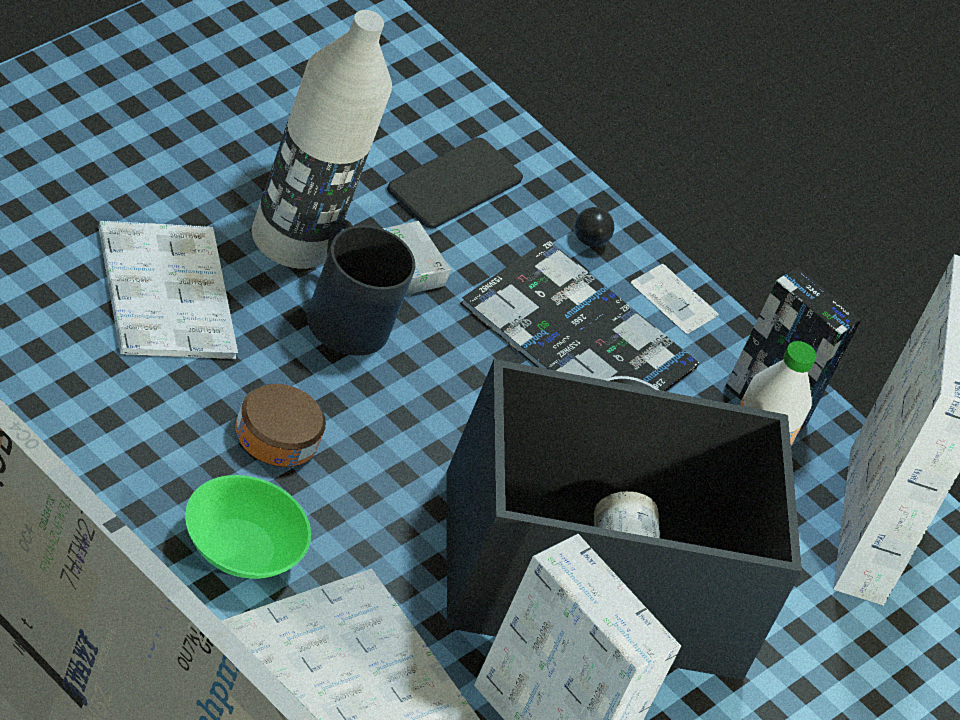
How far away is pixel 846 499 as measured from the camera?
3.881 meters

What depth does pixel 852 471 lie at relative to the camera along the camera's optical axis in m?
3.896

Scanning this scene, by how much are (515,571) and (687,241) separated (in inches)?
78.82

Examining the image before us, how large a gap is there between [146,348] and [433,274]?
33.4 centimetres

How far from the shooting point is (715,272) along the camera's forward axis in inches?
216.00

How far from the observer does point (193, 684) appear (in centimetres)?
295.2

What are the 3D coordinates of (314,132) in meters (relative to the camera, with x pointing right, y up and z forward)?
(-0.165, 0.226, 3.765)

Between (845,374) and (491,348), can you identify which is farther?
(845,374)

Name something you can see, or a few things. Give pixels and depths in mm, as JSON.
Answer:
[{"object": "book", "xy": [167, 290], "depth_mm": 3810}, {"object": "box", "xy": [904, 453], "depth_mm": 3671}]

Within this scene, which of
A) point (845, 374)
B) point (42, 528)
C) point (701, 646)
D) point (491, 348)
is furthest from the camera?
point (845, 374)

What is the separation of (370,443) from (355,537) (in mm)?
127

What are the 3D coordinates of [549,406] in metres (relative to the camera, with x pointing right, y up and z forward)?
(0.068, -0.045, 3.681)

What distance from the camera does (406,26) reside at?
13.775 ft

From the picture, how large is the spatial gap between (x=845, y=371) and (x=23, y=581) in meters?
2.528

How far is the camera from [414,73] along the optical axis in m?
4.150

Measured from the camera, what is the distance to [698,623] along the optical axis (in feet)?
11.891

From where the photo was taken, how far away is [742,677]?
368.6 cm

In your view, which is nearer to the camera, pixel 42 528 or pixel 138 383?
pixel 42 528
